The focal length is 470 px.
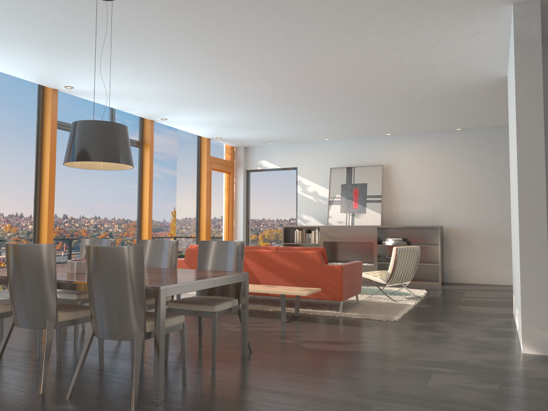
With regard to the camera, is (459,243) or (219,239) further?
(219,239)

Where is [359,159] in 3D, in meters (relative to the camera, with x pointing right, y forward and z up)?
(1.94, 10.74, 0.95)

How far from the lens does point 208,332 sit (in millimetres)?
4950

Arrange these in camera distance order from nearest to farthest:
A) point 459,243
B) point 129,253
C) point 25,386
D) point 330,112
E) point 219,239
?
point 129,253 < point 25,386 < point 330,112 < point 459,243 < point 219,239

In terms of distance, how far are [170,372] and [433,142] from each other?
8.15m

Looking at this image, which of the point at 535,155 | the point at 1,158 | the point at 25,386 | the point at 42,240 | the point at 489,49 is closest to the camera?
the point at 25,386

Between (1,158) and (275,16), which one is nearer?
(275,16)

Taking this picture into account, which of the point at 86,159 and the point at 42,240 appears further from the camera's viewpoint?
the point at 42,240

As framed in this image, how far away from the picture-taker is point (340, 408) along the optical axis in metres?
2.84

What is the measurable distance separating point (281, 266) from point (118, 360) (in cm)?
271

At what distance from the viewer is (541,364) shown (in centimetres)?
380

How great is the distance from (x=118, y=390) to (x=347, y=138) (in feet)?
27.9

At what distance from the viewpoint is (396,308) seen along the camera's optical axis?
632 cm

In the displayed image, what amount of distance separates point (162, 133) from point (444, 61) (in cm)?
582

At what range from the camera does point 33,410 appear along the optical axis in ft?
9.17

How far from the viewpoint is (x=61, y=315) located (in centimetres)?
330

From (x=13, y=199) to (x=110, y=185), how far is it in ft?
6.14

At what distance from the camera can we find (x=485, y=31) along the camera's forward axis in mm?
4966

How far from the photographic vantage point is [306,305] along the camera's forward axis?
6499mm

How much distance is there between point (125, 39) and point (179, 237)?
555cm

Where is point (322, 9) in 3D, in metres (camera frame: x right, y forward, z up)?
(0.46, 4.49, 1.81)

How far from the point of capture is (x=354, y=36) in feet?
16.7

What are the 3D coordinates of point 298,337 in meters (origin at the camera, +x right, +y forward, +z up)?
(0.24, 4.72, -1.35)
